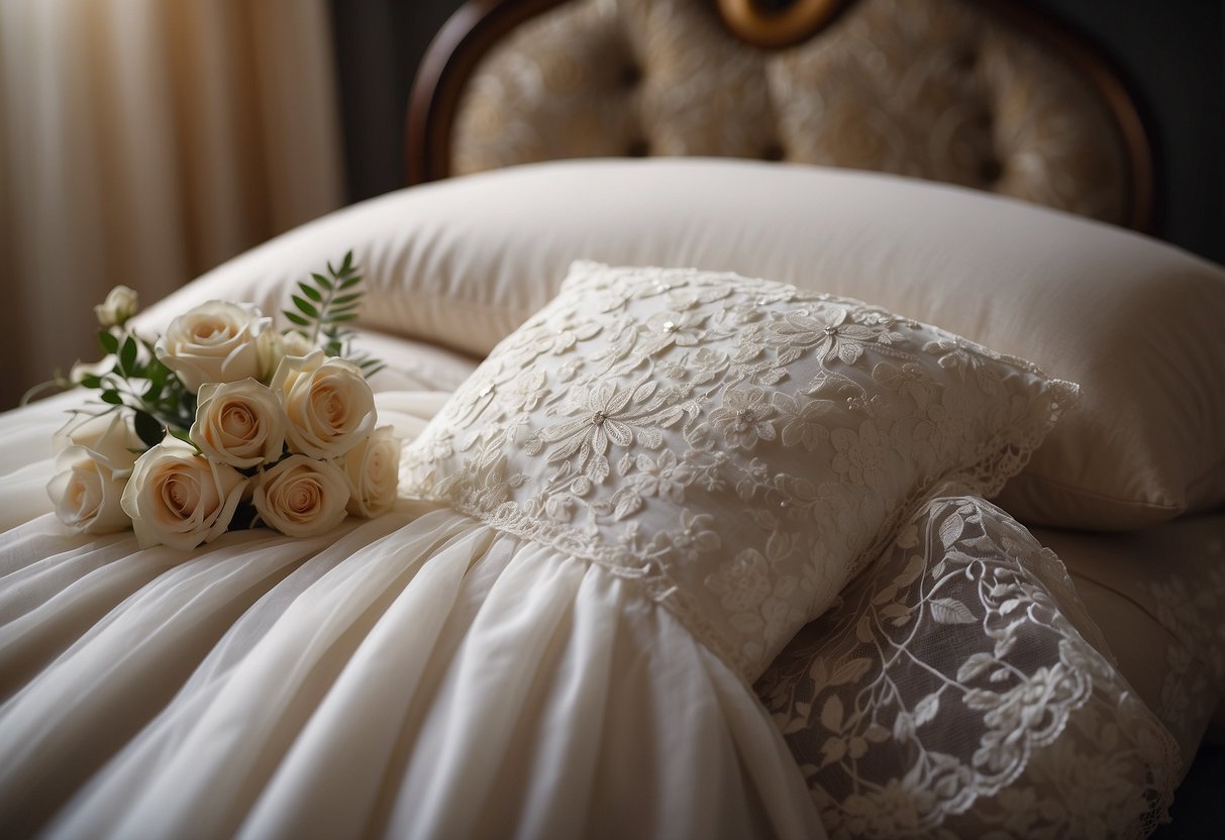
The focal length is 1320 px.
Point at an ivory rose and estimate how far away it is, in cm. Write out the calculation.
Position in the image: (180, 496)
Endpoints: (121, 502), (245, 489)
Size in pixels = sqrt((245 - 121)**2 + (502 - 489)**2) = 125 px
True size ~ 6.8 cm
Depth = focal length * true size / size in pixels = 1320 * 6.8 / 125 = 71.8 cm
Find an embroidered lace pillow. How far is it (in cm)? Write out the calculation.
Position in the image: (725, 438)
Endpoints: (412, 448), (1044, 433)
Size in pixels = sqrt((1044 - 412)**2 + (448 - 433)**2) = 632 px
True size ~ 34.8 cm
Depth = focal length * true size / size in pixels = 1320 * 34.8 / 632 = 72.7 cm
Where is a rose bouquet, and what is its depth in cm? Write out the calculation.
Position in the image: (227, 424)
Endpoints: (58, 460), (372, 392)
Size in pixels = sqrt((372 - 58)**2 + (460 - 392)**2) = 321 px
True size ~ 18.0 cm
Depth = focal length * true size / size in pixels = 1320 * 18.0 / 321 = 74.0 cm
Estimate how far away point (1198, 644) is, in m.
0.818
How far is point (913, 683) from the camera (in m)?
0.647
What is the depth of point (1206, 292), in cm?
89.6
